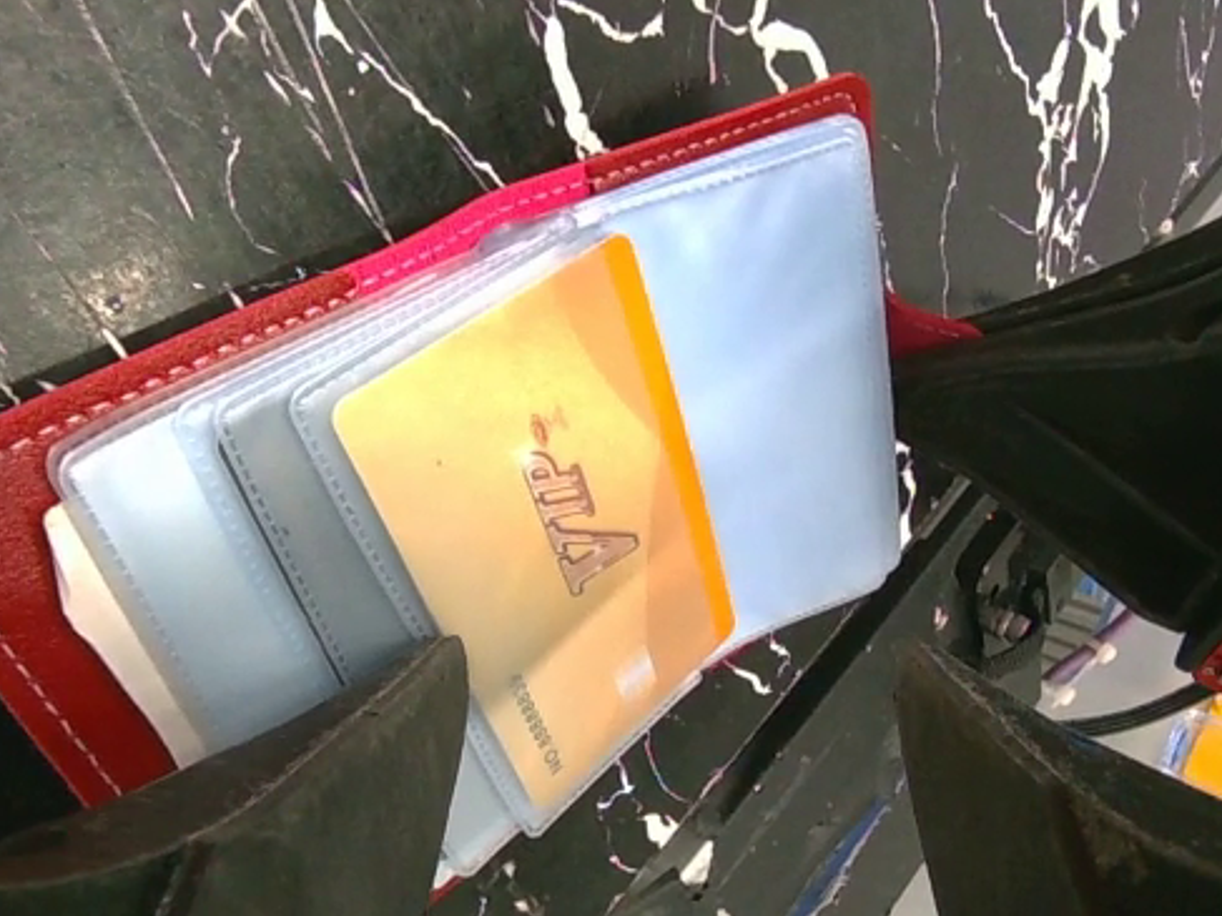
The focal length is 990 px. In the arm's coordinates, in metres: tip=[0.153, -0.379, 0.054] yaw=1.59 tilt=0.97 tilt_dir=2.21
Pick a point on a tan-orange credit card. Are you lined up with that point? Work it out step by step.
Tan-orange credit card: pixel (550, 525)
Going straight down, the gripper lands at: (570, 617)
Error right in the picture ≈ -0.005 m
Error up in the picture ≈ 0.017 m
Picture right, in the arm's axes = (cos(yaw), sin(yaw)) = (cos(1.59), sin(1.59)) = (-0.019, 1.000)
Picture up, in the arm's axes = (-sin(yaw), cos(yaw)) = (-1.000, -0.019)
Move = error right × picture right + error up × picture up = -0.005 × (-0.019, 1.000) + 0.017 × (-1.000, -0.019) = (-0.017, -0.005) m
New position = tip + move = (0.153, -0.379) + (-0.017, -0.005) = (0.136, -0.384) m
Distance to move = √((-0.017)² + (-0.005)²) = 0.018 m
Lined up (within 0.02 m)? 0.018 < 0.02, so yes
